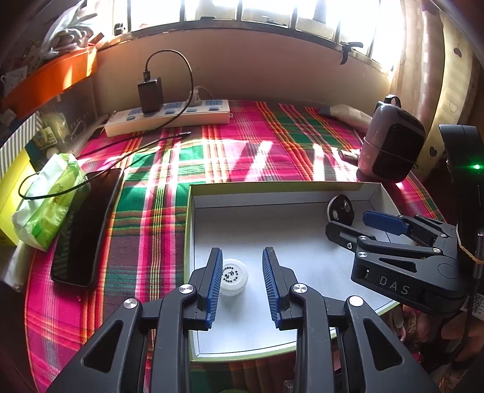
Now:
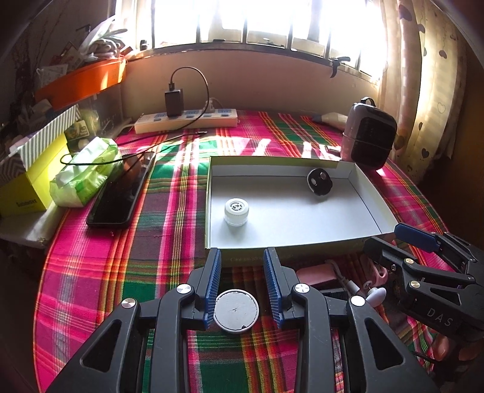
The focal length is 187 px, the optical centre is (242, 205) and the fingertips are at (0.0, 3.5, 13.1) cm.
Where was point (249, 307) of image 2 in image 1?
out of view
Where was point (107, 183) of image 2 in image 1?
[67, 219]
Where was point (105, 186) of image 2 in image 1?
[65, 223]
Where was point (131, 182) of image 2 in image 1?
[92, 219]
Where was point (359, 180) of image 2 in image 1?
[383, 204]
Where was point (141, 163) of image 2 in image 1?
[105, 187]
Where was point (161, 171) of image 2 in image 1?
[130, 198]
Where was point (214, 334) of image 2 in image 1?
out of view
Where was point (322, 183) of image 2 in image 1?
[345, 217]
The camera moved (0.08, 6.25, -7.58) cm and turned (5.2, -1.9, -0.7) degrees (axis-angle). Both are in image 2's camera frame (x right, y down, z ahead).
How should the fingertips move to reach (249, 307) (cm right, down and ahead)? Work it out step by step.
In image 1: out of view, so can't triangulate
Depth by eye ~ 12.1 cm
Right of the camera ~ 0.5 cm
Down from the camera ~ 7.5 cm
From the fingertips = (right, down, depth) - fingertips = (0.5, 7.5, 12.1) - (0.0, 3.5, 13.1) = (0.5, 4.0, -1.0) cm
Is that point where the fingertips would close? no
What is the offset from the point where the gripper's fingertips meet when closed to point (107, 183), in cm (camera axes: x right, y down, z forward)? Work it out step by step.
In image 1: (67, 219)
Lens distortion: too large to triangulate
Depth by eye ~ 23.7 cm
Right of the camera ~ -21.2 cm
Down from the camera ~ -3.4 cm
From the fingertips = (right, down, depth) - fingertips = (-21.2, -3.4, 23.7) - (0.0, 3.5, 13.1) = (-21.2, -6.9, 10.6) cm
Is that point where the fingertips would close? no
